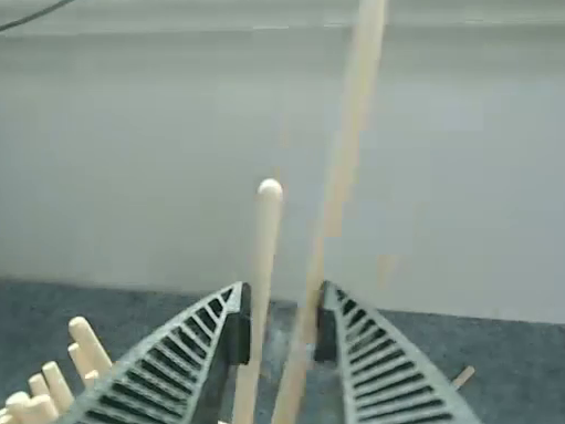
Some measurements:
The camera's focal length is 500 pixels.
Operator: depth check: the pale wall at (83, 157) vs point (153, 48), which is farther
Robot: the pale wall at (83, 157)
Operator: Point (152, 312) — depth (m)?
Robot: 0.463 m
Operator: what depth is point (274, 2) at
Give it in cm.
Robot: 28.6 cm
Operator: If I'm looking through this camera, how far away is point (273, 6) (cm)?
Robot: 28.8 cm
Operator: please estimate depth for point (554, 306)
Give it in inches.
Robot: 15.7 in
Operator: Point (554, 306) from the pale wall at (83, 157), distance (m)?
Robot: 0.398 m
